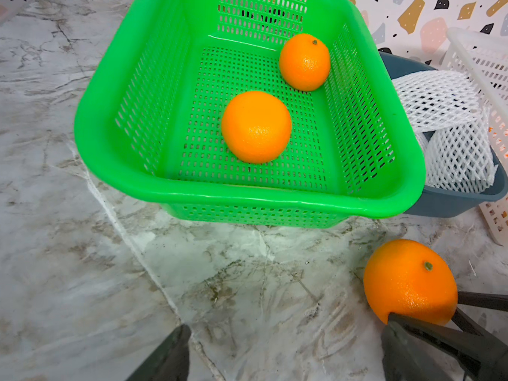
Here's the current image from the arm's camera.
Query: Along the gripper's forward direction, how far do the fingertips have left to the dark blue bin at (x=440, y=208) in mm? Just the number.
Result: 186
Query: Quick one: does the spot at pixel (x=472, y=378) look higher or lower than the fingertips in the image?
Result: lower
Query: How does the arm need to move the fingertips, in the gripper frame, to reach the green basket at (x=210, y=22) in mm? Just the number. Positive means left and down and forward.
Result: 109, -132, 375
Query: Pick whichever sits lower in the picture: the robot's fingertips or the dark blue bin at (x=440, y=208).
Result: the robot's fingertips
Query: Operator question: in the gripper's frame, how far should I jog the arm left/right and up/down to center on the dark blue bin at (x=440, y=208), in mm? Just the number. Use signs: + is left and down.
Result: -176, 54
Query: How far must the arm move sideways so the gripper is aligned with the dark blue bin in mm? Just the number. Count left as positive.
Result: -176
